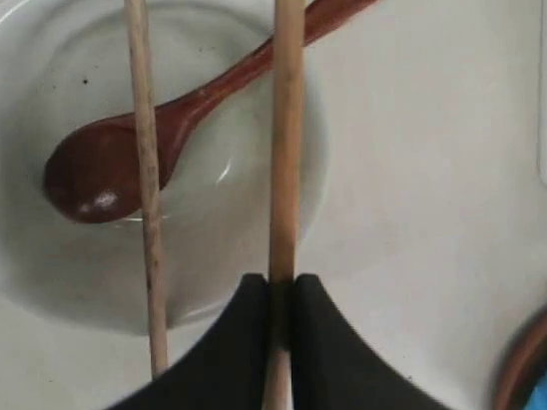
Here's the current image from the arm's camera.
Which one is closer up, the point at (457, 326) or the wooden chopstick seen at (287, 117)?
the wooden chopstick seen at (287, 117)
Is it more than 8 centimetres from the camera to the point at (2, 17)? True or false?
true
